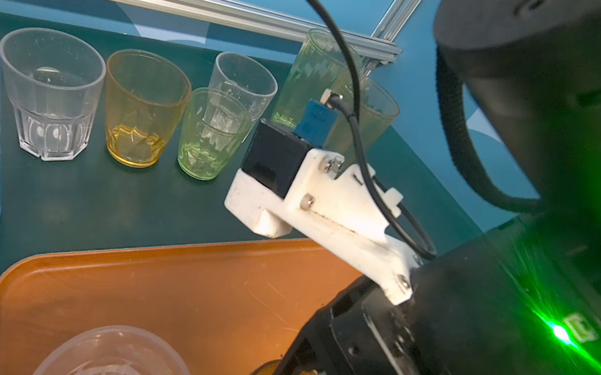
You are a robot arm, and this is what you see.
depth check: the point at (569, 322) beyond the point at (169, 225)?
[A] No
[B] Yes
[A]

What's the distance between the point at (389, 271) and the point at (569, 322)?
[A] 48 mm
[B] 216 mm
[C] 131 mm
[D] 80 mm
[A]

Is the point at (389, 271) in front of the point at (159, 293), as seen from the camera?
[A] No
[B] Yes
[B]

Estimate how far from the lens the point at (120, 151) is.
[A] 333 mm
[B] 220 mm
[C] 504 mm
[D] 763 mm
[A]

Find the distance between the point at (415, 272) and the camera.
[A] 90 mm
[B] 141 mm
[B]

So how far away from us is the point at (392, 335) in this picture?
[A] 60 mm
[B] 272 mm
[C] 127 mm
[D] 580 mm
[C]

